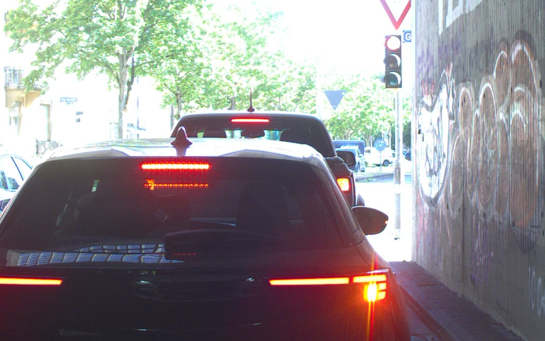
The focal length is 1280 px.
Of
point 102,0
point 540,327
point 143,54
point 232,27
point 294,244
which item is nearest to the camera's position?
point 294,244

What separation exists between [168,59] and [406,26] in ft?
135

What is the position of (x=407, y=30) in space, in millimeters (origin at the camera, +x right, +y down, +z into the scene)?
(2062, -2120, 19584)

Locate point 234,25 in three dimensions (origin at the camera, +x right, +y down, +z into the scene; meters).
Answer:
(-1.99, -7.62, 68.14)

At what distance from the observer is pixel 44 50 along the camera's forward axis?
214 ft

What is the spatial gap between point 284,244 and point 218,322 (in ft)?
1.31

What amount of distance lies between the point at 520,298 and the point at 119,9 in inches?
2054

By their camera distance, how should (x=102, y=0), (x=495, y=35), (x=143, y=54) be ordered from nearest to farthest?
(x=495, y=35), (x=102, y=0), (x=143, y=54)

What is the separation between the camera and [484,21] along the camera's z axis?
36.9 feet

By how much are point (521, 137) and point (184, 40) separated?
51.1 m

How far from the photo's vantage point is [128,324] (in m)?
4.24

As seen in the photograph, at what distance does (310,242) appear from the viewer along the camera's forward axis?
4.49 metres

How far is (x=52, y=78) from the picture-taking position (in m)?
66.5

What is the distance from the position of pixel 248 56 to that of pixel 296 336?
214ft

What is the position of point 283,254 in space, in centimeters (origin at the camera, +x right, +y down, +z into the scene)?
(4, 29, 453)

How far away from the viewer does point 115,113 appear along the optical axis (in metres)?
76.4

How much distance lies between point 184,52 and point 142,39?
777 cm

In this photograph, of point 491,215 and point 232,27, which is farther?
point 232,27

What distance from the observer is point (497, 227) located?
10663 millimetres

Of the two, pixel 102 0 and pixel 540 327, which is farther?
pixel 102 0

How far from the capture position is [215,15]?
67370 millimetres

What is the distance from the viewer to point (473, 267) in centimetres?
1197

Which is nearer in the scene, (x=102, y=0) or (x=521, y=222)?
(x=521, y=222)
